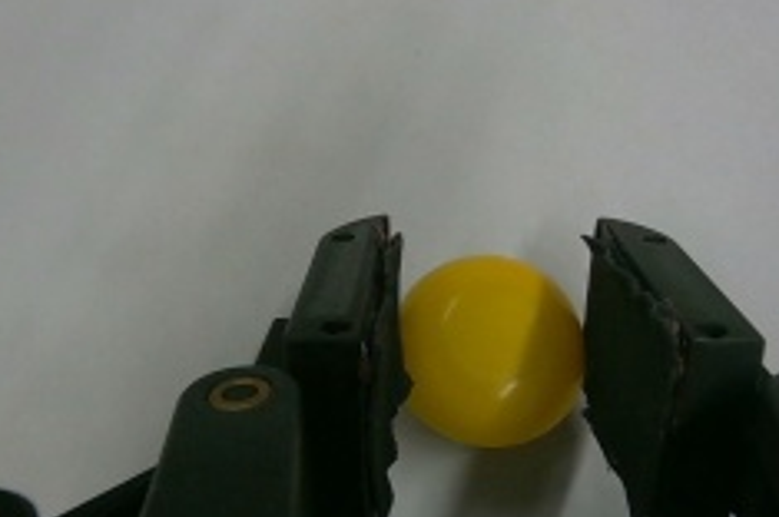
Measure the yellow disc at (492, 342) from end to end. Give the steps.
Actual size ≈ 2.4 cm
Opposite edges: (492, 256), (492, 445)
Size in the image = 445 − 256 = 189 px
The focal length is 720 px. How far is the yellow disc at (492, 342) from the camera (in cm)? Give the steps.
Depth = focal length × actual size ÷ size in the image = 720 × 2.4 ÷ 189 = 9.1 cm
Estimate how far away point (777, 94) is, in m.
0.134
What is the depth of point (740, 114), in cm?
13.3
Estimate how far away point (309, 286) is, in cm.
8.2
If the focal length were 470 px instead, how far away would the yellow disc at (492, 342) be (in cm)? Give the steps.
Depth = focal length × actual size ÷ size in the image = 470 × 2.4 ÷ 189 = 6.0 cm
